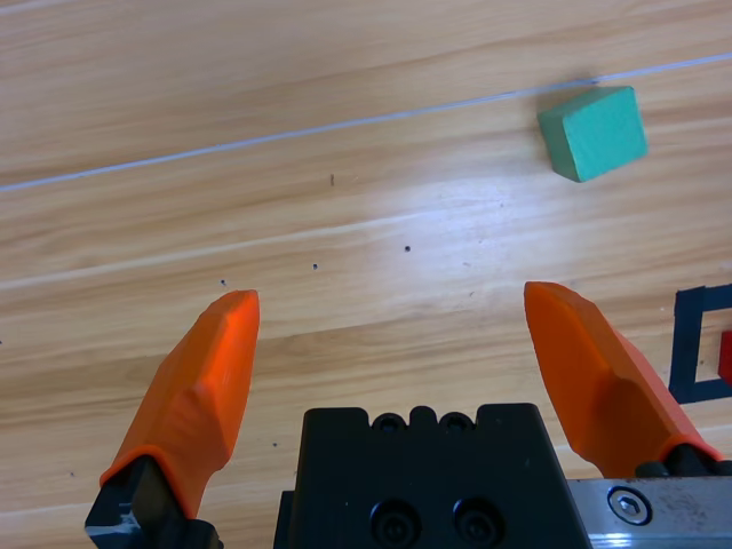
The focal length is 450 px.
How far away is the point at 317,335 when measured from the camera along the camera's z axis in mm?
345

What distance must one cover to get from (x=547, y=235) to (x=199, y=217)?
242mm

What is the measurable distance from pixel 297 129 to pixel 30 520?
17.57 inches

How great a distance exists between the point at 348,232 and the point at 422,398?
0.493ft

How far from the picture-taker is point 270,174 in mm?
301

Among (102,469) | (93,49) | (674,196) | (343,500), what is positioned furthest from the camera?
(102,469)

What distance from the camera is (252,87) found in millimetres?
281

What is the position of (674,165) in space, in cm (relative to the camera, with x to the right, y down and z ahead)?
(20.3, -7.4, 29.2)

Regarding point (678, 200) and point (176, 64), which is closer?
point (176, 64)

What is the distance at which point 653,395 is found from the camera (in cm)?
8.2

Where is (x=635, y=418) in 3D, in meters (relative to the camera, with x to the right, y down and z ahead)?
(0.051, 0.027, 0.085)

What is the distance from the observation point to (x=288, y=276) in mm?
327

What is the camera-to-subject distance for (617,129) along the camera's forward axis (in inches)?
9.71

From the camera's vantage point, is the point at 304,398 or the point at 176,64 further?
the point at 304,398

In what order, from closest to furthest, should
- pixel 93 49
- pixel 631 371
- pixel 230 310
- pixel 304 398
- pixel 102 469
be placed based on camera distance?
pixel 631 371, pixel 230 310, pixel 93 49, pixel 304 398, pixel 102 469

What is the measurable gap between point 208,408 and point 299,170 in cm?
22.5

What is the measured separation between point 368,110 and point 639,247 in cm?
21.1

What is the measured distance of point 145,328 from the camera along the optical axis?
345mm

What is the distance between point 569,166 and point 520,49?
0.252 feet

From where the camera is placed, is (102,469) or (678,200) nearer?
(678,200)

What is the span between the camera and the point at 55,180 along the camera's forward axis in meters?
0.305

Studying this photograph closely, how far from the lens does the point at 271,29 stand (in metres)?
0.269

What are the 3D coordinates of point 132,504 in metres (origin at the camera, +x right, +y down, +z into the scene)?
(-0.038, 0.037, 0.072)
